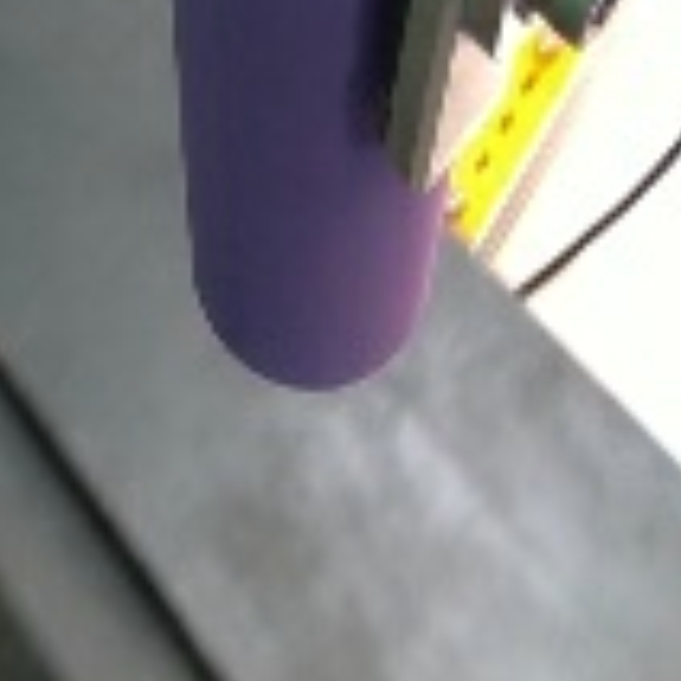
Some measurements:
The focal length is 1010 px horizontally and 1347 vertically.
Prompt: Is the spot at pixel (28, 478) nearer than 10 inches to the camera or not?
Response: no

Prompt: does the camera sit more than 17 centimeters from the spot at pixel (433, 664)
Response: yes

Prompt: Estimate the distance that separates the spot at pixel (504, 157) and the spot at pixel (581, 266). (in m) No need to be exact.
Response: They're about 0.07 meters apart.

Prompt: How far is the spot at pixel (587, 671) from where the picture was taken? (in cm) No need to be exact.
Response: 40 centimeters from the camera.

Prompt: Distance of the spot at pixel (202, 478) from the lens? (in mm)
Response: Depth: 403 millimeters.

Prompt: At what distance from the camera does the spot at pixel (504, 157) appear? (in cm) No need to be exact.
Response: It's about 54 centimeters away.

